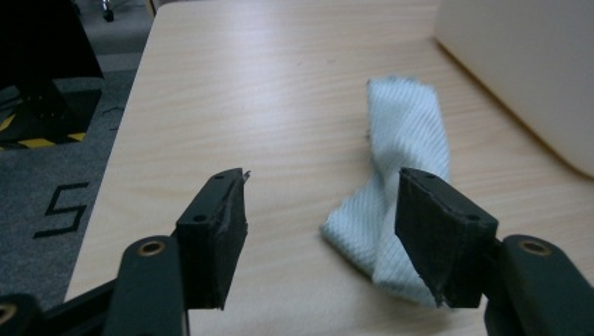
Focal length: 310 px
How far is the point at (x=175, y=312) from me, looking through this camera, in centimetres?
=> It's roughly 4.9 centimetres from the lens.
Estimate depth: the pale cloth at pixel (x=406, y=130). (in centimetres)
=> Approximately 16.9 centimetres.
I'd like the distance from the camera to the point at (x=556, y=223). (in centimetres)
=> 17.6 centimetres, roughly.
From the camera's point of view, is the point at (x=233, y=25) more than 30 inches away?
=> no
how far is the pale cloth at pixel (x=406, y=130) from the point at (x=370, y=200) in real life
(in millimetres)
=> About 45 millimetres apart.
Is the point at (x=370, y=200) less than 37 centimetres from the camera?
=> yes
